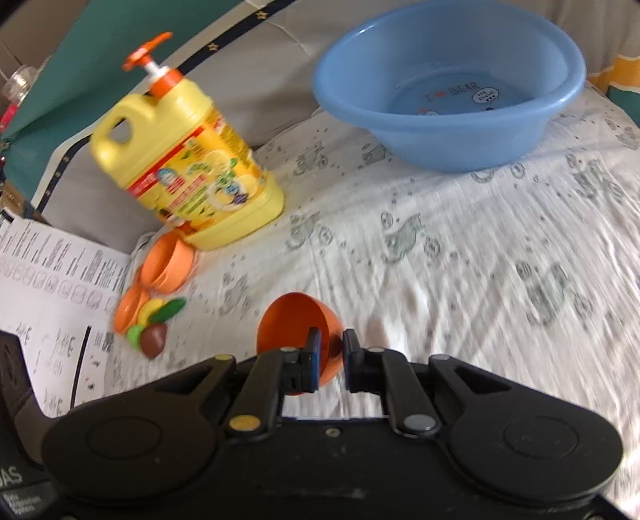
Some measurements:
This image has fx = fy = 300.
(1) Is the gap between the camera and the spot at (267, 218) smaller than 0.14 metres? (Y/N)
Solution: N
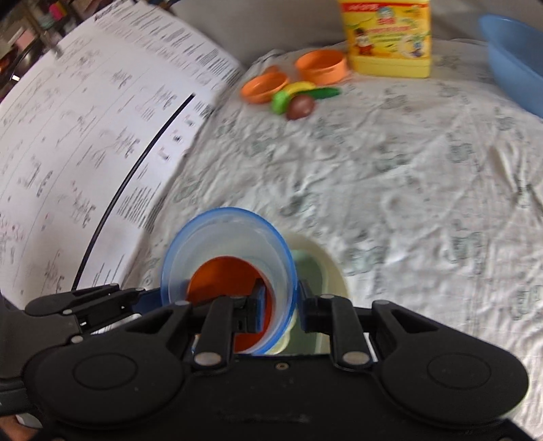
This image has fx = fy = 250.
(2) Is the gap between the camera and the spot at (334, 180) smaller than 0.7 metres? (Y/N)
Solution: Y
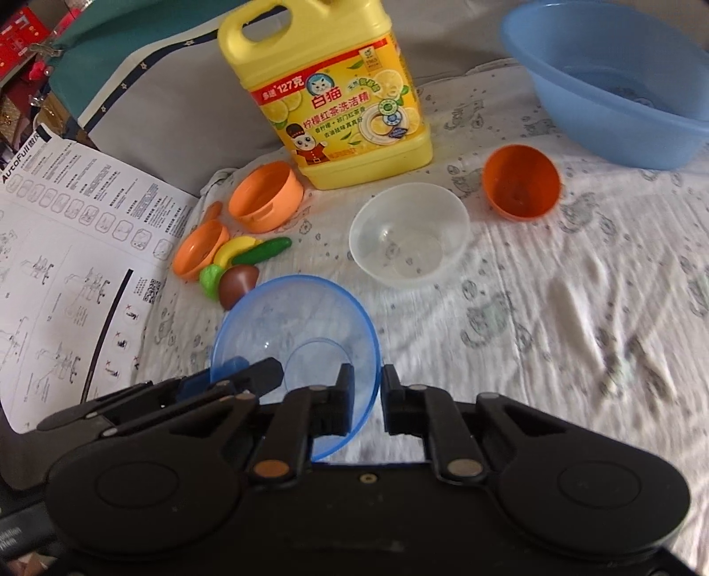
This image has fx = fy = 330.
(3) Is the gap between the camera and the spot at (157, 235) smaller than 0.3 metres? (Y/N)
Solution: N
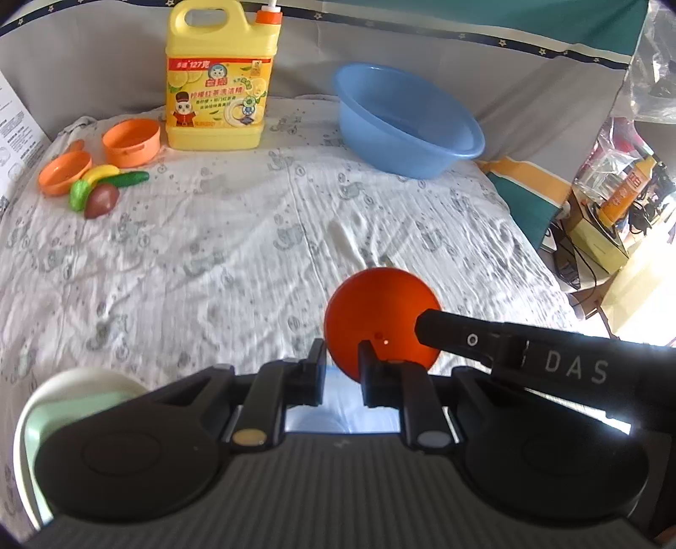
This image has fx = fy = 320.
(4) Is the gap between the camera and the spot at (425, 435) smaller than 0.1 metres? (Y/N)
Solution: Y
